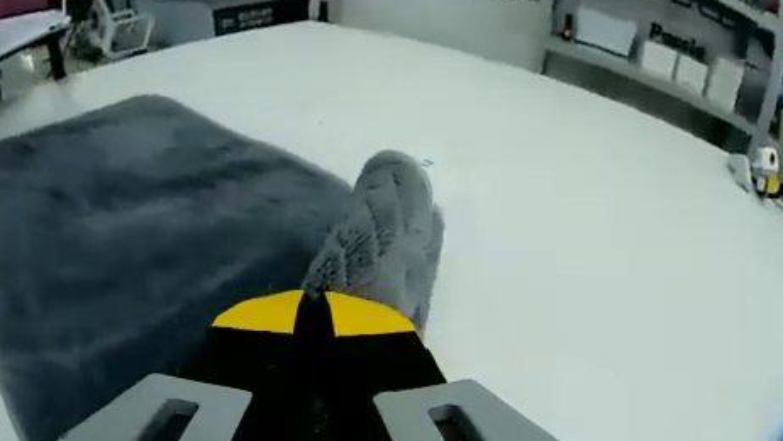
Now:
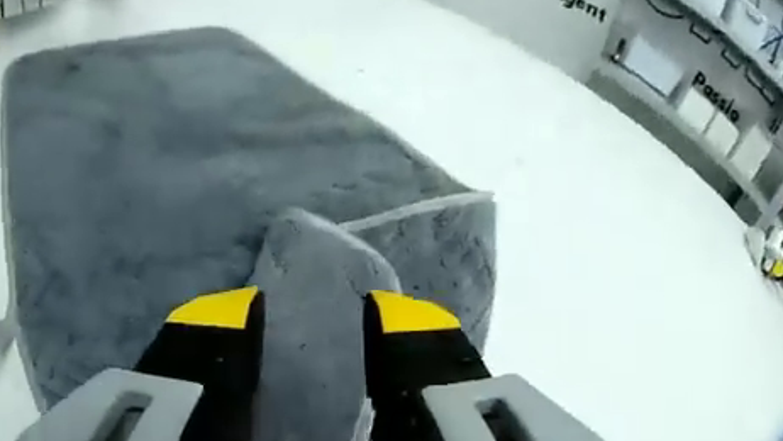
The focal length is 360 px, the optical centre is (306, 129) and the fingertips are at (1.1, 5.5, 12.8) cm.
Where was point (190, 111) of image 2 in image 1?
[125, 170]
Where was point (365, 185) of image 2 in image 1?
[268, 206]
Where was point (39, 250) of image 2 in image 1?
[11, 296]
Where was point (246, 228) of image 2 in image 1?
[174, 258]
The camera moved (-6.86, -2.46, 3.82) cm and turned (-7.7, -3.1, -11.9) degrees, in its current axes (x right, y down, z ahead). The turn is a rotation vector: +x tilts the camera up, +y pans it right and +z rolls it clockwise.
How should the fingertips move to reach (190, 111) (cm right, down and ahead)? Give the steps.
Same point in image 1: (125, 170)
Lens distortion: too large to triangulate
Estimated depth ≈ 32.1 cm
Right of the camera ≈ -10.7 cm
Down from the camera ≈ -1.7 cm
Offset = (right, down, depth) - fingertips = (-10.7, -1.7, 32.1) - (1.1, 5.5, 12.8) = (-11.8, -7.2, 19.3) cm
Would the fingertips close on that exact spot? no
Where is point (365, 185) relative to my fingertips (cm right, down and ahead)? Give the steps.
Same point in image 1: (268, 206)
Lens distortion: small
Without the rotation = (268, 206) rotated by (7.7, 3.1, 11.9) degrees = (278, 149)
Disparity in x = 278 - 365 = -87 px
Pixels from centre = 278 - 306 = -28 px
Depth = (focal length * move right - pixels from centre * move ahead) / disparity = (360 * (-6.86) - (-28) * 3.82) / (-87) = (-2469.6 - (-106.96)) / (-87) = -2362.64 / (-87) = 27.2 cm
Right of the camera = (x - centre x) * depth / focal length = (365 - 306) * 27.2 / 360 = 4.5 cm
Down from the camera = (y - centre y) * depth / focal length = (185 - 129) * 27.2 / 360 = 4.2 cm
Offset = (right, down, depth) - fingertips = (4.5, 4.2, 27.2) - (1.1, 5.5, 12.8) = (3.4, -1.3, 14.4) cm
Would the fingertips close on that exact spot? no
